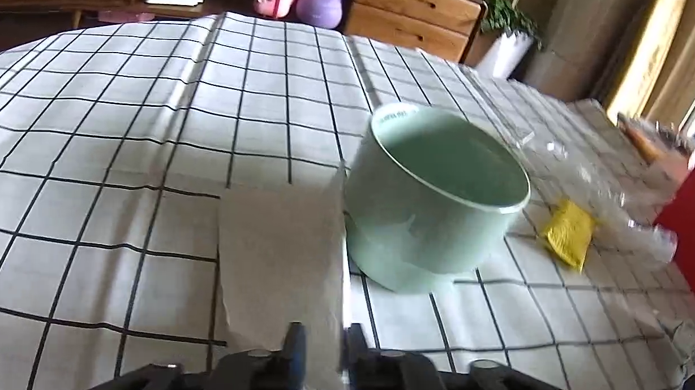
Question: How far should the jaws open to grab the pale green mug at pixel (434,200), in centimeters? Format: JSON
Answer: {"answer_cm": 7.8}

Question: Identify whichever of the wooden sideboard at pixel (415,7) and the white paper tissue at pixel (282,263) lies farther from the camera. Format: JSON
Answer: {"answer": "wooden sideboard"}

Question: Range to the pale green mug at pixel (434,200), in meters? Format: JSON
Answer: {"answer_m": 0.169}

